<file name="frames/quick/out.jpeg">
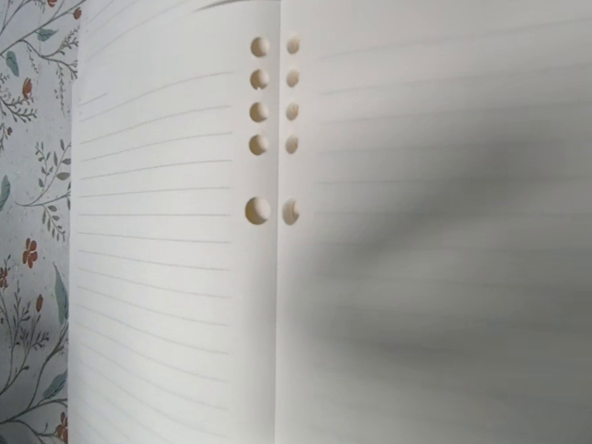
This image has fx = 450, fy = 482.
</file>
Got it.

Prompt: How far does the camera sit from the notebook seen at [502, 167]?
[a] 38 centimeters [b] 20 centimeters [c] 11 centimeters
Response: c

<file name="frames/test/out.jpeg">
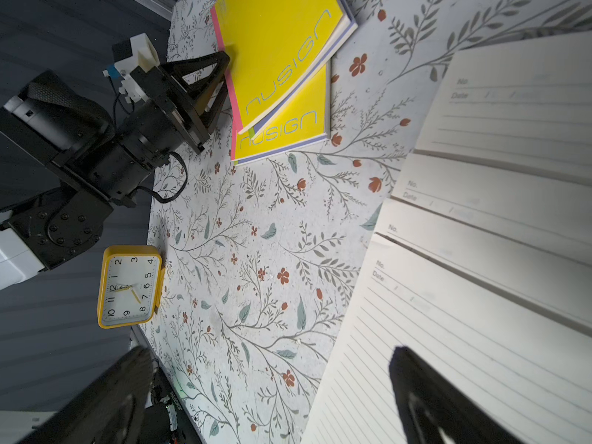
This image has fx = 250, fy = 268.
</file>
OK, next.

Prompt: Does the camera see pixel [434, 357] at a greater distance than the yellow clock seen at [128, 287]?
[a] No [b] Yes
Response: a

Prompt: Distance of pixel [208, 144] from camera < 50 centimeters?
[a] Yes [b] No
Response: a

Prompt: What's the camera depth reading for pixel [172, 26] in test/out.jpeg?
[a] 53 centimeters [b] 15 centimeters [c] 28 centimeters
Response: a

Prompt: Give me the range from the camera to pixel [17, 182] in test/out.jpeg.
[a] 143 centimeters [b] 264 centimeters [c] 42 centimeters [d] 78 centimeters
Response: c

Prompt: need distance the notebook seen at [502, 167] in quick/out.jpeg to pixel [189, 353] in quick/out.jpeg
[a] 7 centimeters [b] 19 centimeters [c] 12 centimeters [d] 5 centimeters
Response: c

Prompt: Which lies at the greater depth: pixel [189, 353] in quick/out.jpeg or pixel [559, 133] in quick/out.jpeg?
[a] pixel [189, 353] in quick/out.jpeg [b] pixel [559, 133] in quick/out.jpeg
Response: a

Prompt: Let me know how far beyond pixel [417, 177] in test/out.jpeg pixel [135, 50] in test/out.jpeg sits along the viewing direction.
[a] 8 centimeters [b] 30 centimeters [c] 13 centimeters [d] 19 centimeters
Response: a

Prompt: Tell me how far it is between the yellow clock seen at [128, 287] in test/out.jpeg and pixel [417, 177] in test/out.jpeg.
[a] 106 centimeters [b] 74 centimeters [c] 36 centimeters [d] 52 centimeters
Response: d

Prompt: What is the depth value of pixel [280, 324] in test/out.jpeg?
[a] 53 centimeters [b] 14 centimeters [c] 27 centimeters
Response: c

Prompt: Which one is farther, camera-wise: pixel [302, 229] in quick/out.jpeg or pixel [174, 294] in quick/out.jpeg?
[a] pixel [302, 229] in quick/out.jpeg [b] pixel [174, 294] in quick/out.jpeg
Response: b

